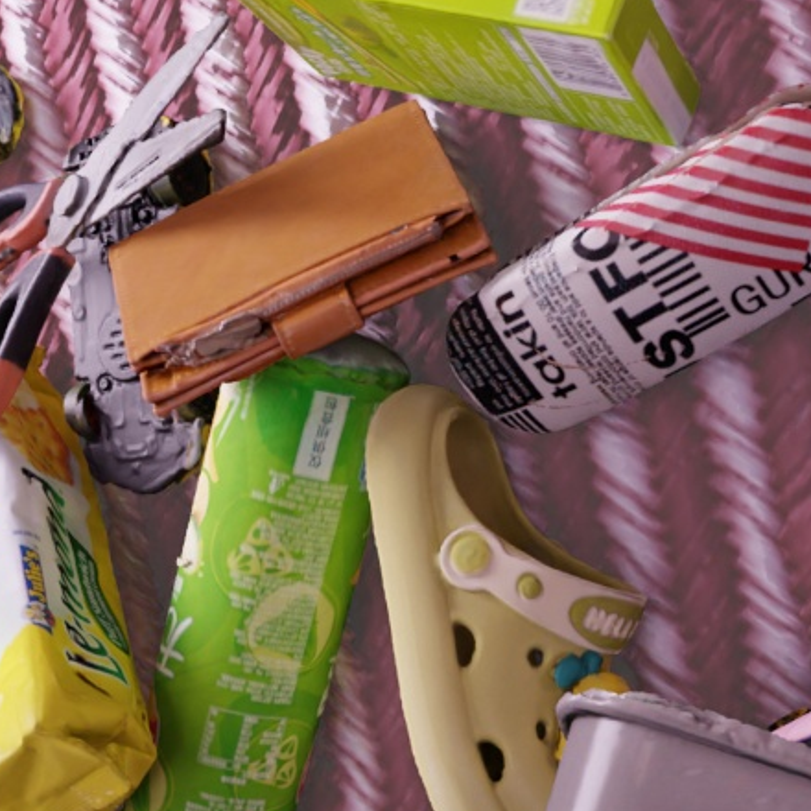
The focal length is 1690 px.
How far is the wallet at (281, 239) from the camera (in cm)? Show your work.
Edges: (123, 338), (460, 178)
Actual size ~ 13.3 cm
Apparent size = sqrt((460 - 123)**2 + (338 - 178)**2) = 373 px
Distance from the camera = focal length * actual size / apparent size = 1690 * 13.3 / 373 = 60.3 cm
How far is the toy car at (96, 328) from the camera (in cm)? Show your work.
Edges: (151, 180), (144, 493)
Actual size ~ 12.7 cm
Apparent size = sqrt((151 - 144)**2 + (493 - 180)**2) = 313 px
Distance from the camera = focal length * actual size / apparent size = 1690 * 12.7 / 313 = 68.6 cm
